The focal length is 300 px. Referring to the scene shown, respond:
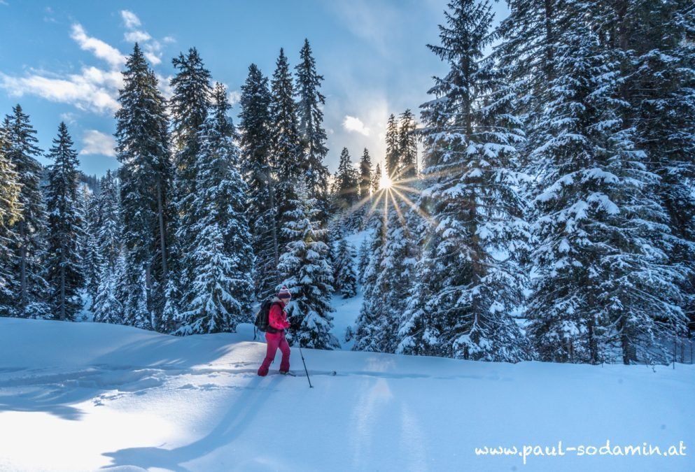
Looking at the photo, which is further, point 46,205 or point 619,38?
point 46,205

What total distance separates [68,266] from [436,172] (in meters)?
29.7

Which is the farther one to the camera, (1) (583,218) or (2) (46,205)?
(2) (46,205)

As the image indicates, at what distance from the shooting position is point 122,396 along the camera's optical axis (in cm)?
572

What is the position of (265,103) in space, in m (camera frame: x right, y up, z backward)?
(-5.56, 9.02, -20.61)

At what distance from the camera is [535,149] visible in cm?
1188

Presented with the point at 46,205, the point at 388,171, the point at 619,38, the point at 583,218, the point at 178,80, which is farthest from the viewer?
the point at 388,171

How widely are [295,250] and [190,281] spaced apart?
6.82 meters

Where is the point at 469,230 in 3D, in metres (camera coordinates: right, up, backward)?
(4.16, 0.19, -10.37)

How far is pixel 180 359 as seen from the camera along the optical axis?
8.05 metres

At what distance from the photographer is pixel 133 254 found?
66.6 ft

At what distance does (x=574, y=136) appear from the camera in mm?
10453

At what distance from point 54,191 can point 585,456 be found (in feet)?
111

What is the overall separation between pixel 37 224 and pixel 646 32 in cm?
3595

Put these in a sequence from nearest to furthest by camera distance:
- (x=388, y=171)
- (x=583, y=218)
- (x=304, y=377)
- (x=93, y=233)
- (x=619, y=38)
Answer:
(x=304, y=377) < (x=583, y=218) < (x=619, y=38) < (x=388, y=171) < (x=93, y=233)

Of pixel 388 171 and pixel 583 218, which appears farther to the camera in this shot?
pixel 388 171

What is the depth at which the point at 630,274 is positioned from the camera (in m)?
9.63

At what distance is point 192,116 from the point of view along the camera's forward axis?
19859mm

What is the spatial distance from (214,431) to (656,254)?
1366 cm

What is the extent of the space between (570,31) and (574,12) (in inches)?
72.0

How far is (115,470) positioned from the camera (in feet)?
9.72

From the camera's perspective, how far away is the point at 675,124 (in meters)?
12.9

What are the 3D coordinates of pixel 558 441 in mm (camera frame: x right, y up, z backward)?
(3039, -2958, -4367)
